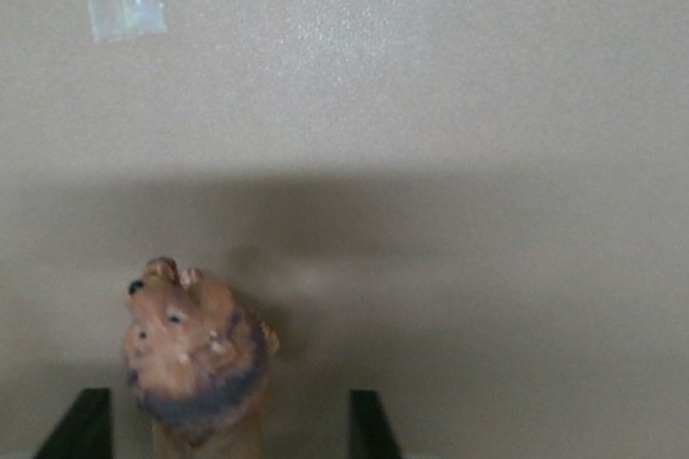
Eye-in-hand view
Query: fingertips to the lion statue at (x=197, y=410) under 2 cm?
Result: No
